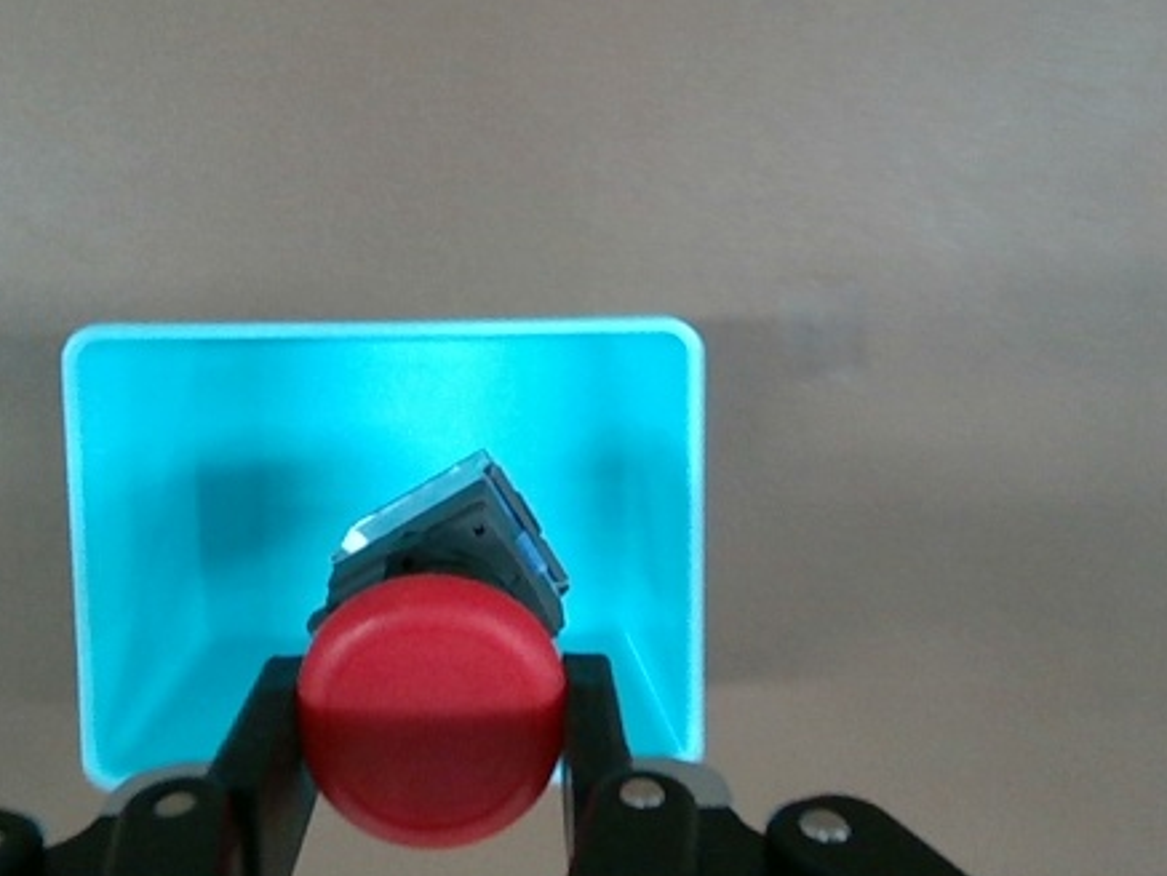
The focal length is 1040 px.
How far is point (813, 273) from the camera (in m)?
0.30
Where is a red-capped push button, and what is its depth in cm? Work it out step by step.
Pixel: (431, 685)
Edge pixels: (431, 575), (431, 845)
Span in the image = 845 - 575 = 270 px
Physical span ≈ 3.8 cm
Depth = focal length × physical span / span in the image = 1040 × 3.8 / 270 = 14.6 cm
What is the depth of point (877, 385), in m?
0.31
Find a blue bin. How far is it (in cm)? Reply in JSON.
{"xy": [230, 447], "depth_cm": 30.5}
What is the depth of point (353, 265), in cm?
30.3
